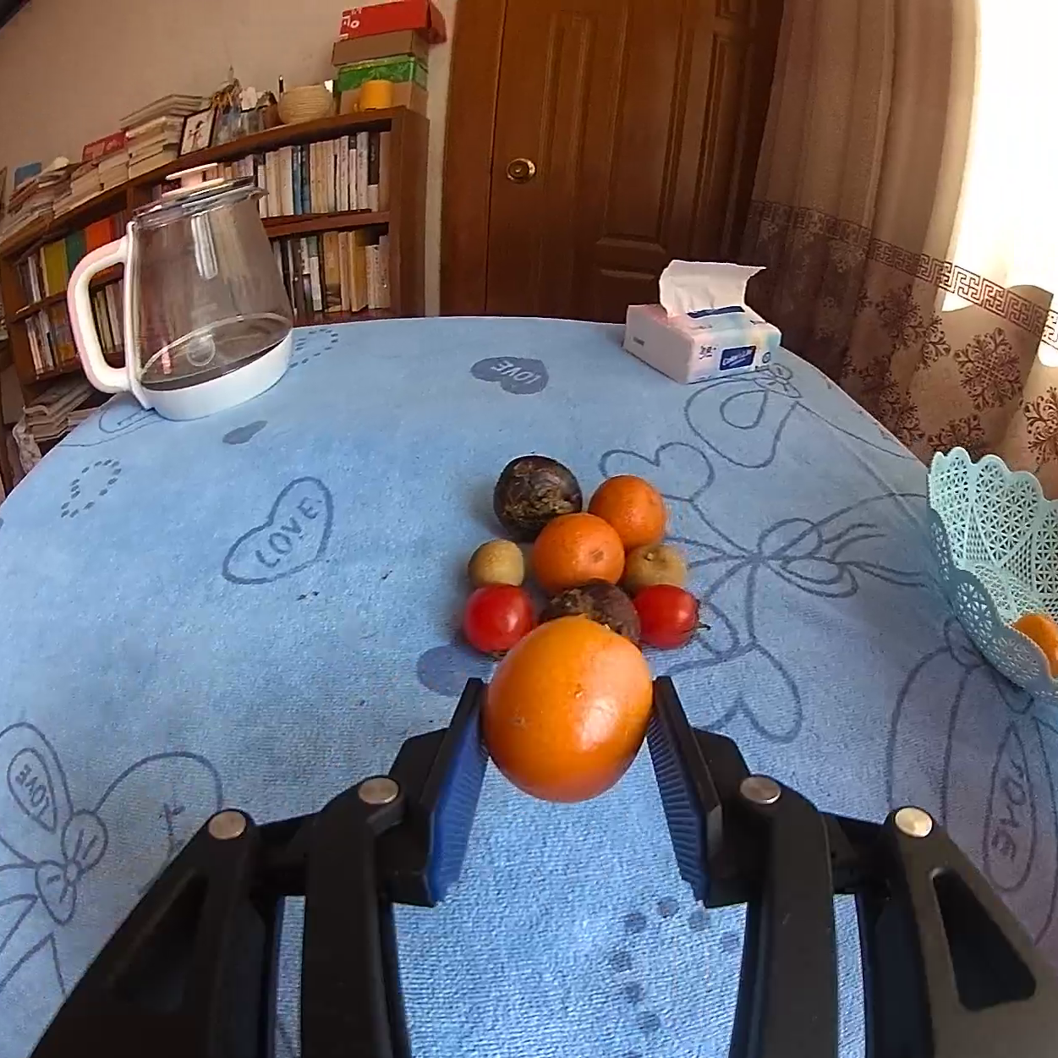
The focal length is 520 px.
Prompt: In this image, is the orange @ (567, 700) narrower than 0.048 m?
Response: Yes

Prompt: The red tomato @ (501, 612) and the pale blue lattice basket @ (1013, 551): which of them is farther from the lens?
Response: pale blue lattice basket

Prompt: From the camera, how far is the orange @ (567, 700)? In meters, please. Number only.
Response: 0.097

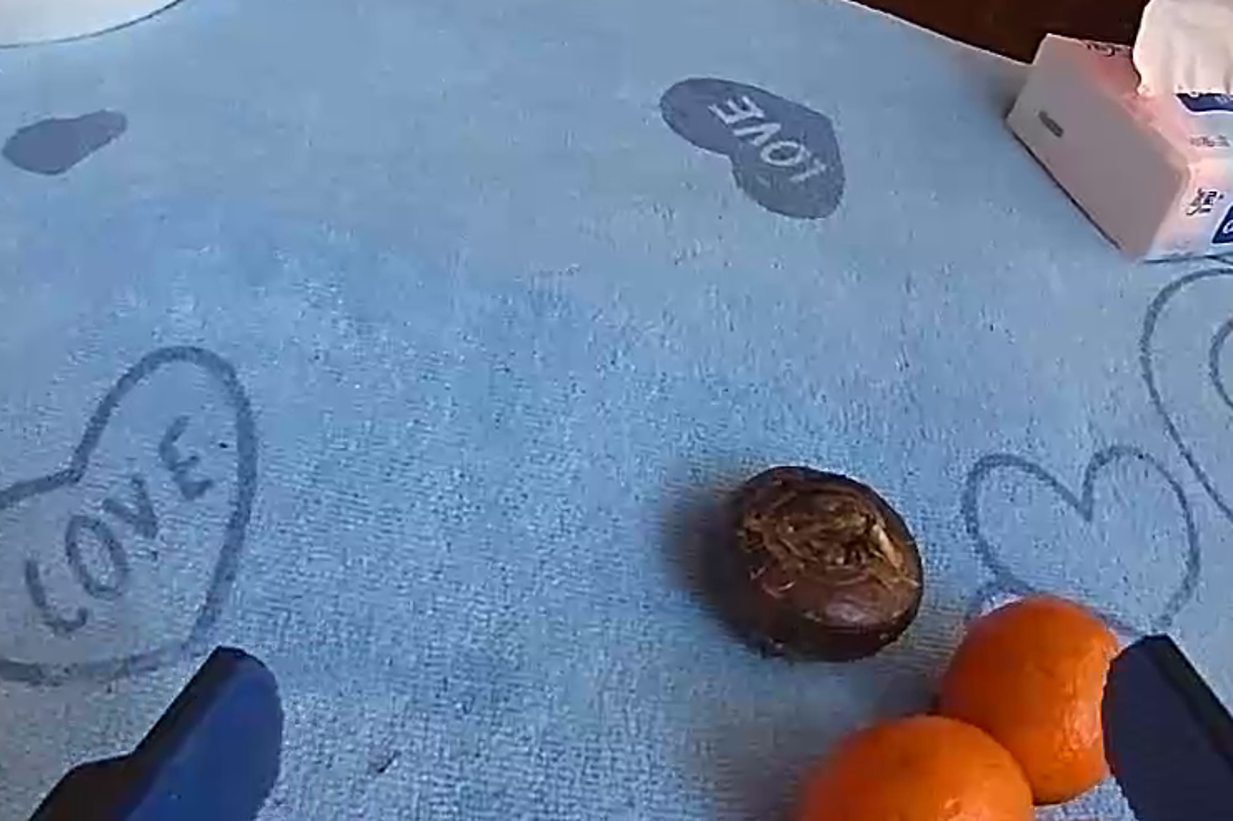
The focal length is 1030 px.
Prompt: In this image, is the dark fruit @ (817, 570) narrower than 0.03 m?
Response: No

Prompt: The tissue pack @ (1223, 164) and the dark fruit @ (817, 570): which of them is farther from the lens?
Response: tissue pack

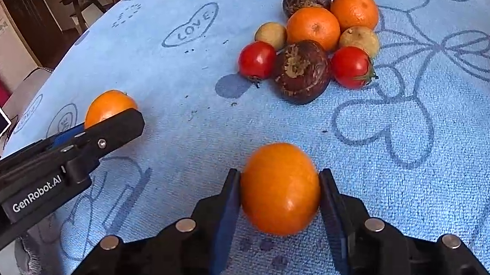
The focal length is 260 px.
Prompt: In this image, is the tomato @ (352, 64) narrower than 0.012 m?
Response: No

